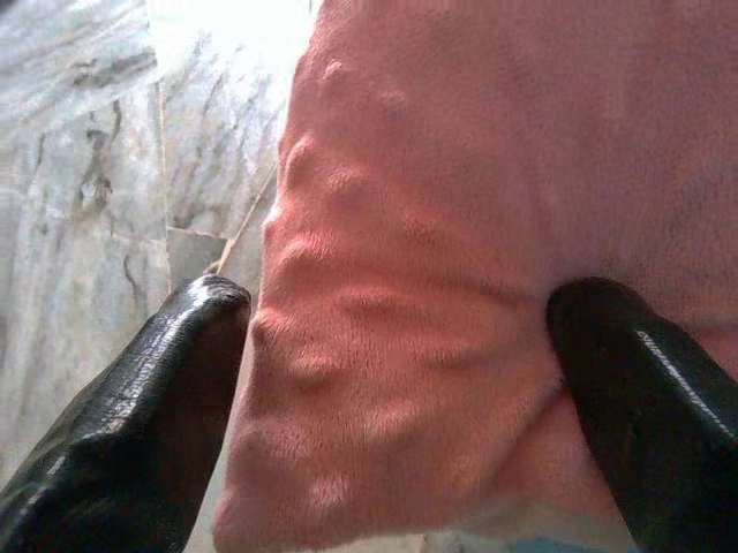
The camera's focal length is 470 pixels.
Work out how far the spot at pixel (76,303) is from the camera's viewpoint. Tell me briefly.
=> The spot at pixel (76,303) sits about 618 millimetres away.
Work out how far the spot at pixel (698,463) is from the camera's viewpoint. Tell me briefly.
=> The spot at pixel (698,463) sits about 58 millimetres away.
Work out how far the spot at pixel (324,288) is from the camera's viewpoint. Tell me briefly.
=> The spot at pixel (324,288) sits about 93 millimetres away.
Work out how far the spot at pixel (419,425) is from the camera's viewpoint. Tell me briefly.
=> The spot at pixel (419,425) sits about 83 millimetres away.
Work out how far the spot at pixel (373,119) is from the camera's viewpoint. Tell me briefly.
=> The spot at pixel (373,119) sits about 100 millimetres away.
Work out how far the spot at pixel (49,356) is from the camera's viewpoint. Tell me briefly.
=> The spot at pixel (49,356) sits about 589 millimetres away.
Report the point-to-point distance between the spot at pixel (324,288) and the spot at pixel (373,119). Tell me briefly.
=> Around 38 millimetres.
Is the spot at pixel (695,143) less than 40 millimetres away from where the picture was taken? (Y/N)
=> N
